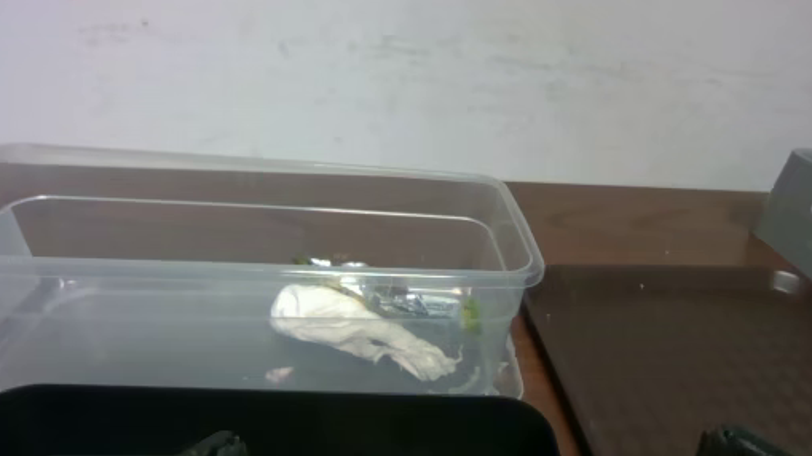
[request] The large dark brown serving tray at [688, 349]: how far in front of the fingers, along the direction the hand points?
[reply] 259mm
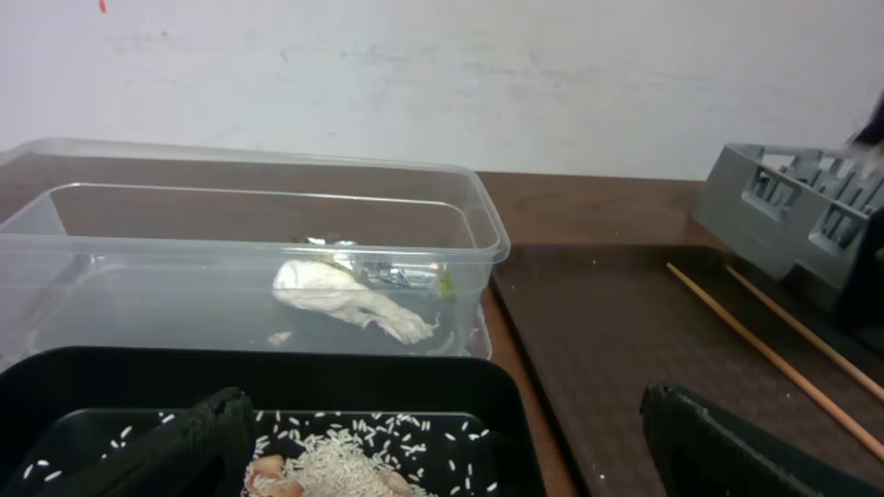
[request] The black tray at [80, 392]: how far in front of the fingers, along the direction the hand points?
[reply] 115mm
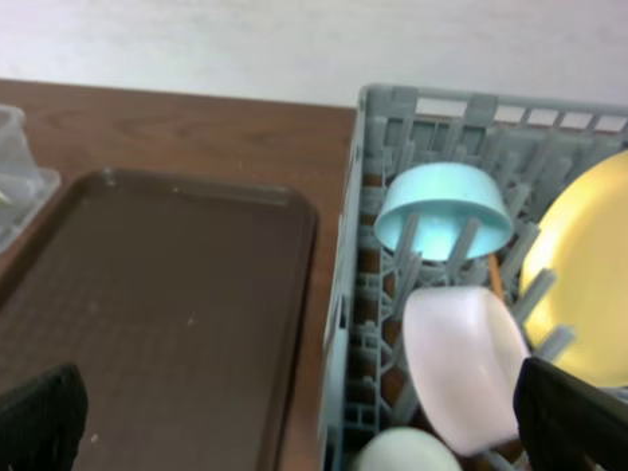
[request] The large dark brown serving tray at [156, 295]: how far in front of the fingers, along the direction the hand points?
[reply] 294mm
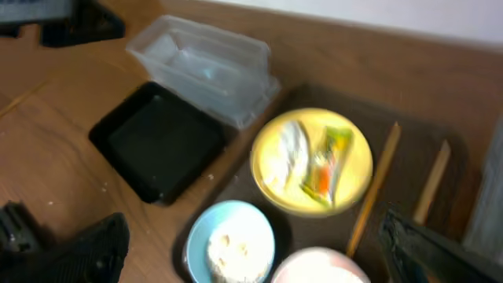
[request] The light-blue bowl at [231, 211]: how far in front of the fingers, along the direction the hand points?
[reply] 227mm
